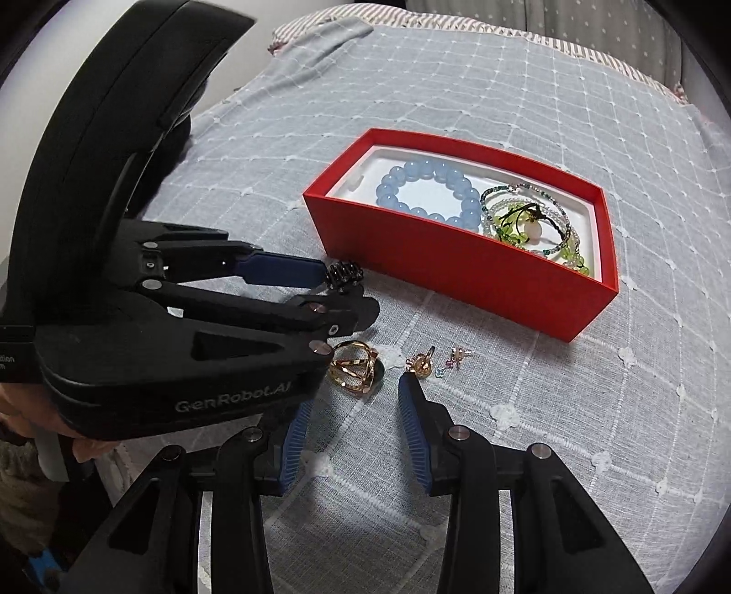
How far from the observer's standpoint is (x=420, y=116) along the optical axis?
0.31 meters

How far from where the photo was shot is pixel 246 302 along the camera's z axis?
0.307 ft

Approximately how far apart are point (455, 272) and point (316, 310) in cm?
8.2

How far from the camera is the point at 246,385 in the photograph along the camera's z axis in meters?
0.07

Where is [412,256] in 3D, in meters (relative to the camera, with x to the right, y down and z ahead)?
(0.031, -0.031, 0.158)

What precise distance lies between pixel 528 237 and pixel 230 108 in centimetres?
69.2

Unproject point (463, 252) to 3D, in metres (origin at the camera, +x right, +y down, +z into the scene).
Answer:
(0.053, -0.029, 0.133)

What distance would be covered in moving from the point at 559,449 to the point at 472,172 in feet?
0.60

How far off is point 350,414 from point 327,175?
15.1 cm

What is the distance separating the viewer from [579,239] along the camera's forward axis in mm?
126

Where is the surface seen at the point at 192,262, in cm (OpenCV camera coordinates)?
(-8.2, -2.4, 12.0)

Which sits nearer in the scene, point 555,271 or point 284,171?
point 555,271

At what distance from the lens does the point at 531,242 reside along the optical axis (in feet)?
0.45

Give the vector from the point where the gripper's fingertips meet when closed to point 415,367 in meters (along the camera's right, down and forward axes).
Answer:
(0.030, -0.005, 0.018)

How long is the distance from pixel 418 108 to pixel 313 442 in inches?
17.03

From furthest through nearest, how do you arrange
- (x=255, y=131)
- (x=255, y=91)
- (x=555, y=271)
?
(x=255, y=91) → (x=255, y=131) → (x=555, y=271)

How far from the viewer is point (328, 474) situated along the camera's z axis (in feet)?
0.40

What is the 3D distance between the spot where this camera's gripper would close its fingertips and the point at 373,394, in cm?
1.8

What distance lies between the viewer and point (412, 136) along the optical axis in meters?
0.18

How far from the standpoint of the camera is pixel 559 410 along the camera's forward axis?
11.7 centimetres

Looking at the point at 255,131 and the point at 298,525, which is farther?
the point at 255,131

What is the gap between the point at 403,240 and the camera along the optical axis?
151 millimetres

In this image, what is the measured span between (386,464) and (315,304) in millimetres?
85

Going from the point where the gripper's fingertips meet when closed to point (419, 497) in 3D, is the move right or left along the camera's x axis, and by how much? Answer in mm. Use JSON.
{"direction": "right", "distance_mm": 28}

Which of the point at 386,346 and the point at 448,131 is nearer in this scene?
the point at 386,346

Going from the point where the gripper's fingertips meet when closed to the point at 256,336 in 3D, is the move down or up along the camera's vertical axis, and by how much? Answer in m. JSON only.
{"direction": "up", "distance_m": 0.029}

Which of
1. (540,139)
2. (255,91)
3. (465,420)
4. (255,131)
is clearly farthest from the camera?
(255,91)
